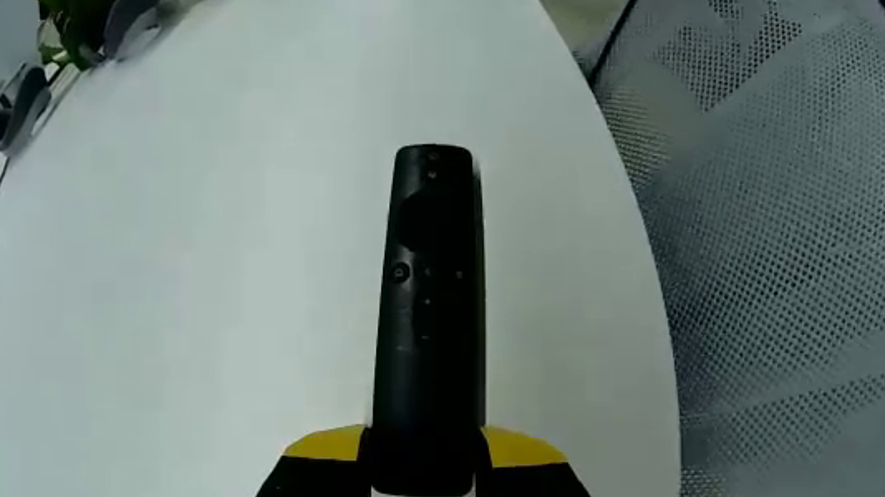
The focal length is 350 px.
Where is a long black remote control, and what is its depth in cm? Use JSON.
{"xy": [421, 444], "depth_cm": 10.4}
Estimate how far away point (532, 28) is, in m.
0.235
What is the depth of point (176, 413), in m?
0.119
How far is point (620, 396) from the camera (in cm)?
12.6
